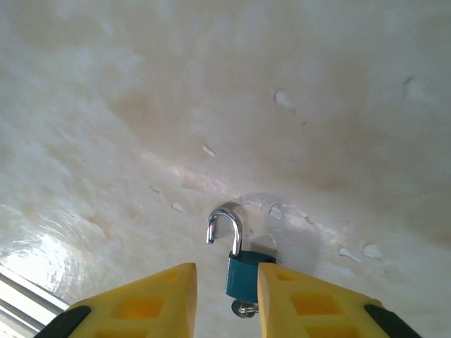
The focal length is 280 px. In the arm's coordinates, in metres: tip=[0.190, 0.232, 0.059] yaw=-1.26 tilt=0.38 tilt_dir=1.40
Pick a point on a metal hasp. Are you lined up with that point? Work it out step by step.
Metal hasp: pixel (221, 211)
Spot straight below the gripper: (261, 213)
Offset right in the image ≈ -0.020 m
Offset up in the image ≈ -0.001 m
Image right, in the arm's axes = (cos(yaw), sin(yaw)) = (cos(-1.26), sin(-1.26)) = (0.306, -0.952)
Image up, in the arm's axes = (-sin(yaw), cos(yaw)) = (0.952, 0.306)
Move = offset right × image right + offset up × image up = -0.020 × (0.306, -0.952) + (-0.001) × (0.952, 0.306) = (-0.007, 0.019) m
Goal = tip + move = (0.190, 0.232) + (-0.007, 0.019) = (0.183, 0.251) m
Distance to move = √((-0.007)² + 0.019²) = 0.02025 m
Lined up (within 0.02 m)? 0.02025 ≥ 0.02, so no
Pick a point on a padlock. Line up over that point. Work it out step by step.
Padlock: pixel (243, 262)
Spot straight below the gripper: (261, 213)
Offset right in the image ≈ -0.006 m
Offset up in the image ≈ -0.023 m
Image right, in the arm's axes = (cos(yaw), sin(yaw)) = (cos(-1.26), sin(-1.26)) = (0.306, -0.952)
Image up, in the arm's axes = (-sin(yaw), cos(yaw)) = (0.952, 0.306)
Move = offset right × image right + offset up × image up = -0.006 × (0.306, -0.952) + (-0.023) × (0.952, 0.306) = (-0.024, -0.001) m
Goal = tip + move = (0.190, 0.232) + (-0.024, -0.001) = (0.166, 0.231) m
Distance to move = √((-0.024)² + (-0.001)²) = 0.024 m
Lined up to begin with (within 0.02 m)? 0.024 ≥ 0.02, so no
